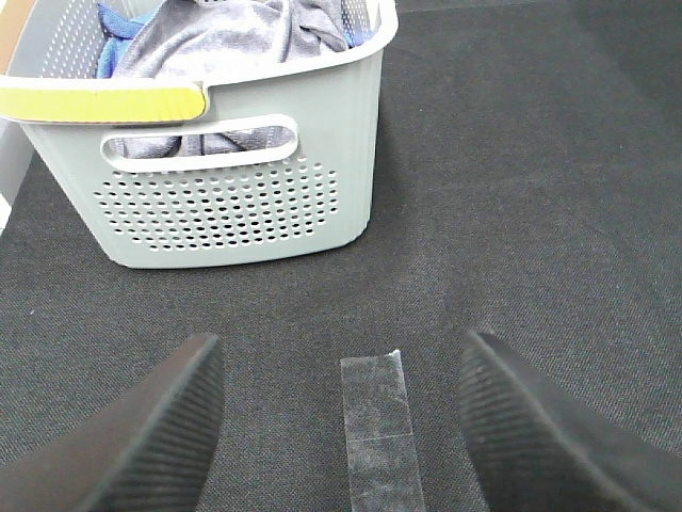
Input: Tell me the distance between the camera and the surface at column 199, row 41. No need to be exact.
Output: The camera is 0.52 m from the surface at column 199, row 41.
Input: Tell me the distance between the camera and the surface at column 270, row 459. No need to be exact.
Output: The camera is 0.34 m from the surface at column 270, row 459.
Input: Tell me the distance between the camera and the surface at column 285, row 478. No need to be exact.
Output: The camera is 0.33 m from the surface at column 285, row 478.
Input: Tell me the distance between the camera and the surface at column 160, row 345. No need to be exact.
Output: The camera is 0.39 m from the surface at column 160, row 345.
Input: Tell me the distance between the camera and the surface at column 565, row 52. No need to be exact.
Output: The camera is 0.63 m from the surface at column 565, row 52.
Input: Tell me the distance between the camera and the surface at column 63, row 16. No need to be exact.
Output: The camera is 0.44 m from the surface at column 63, row 16.
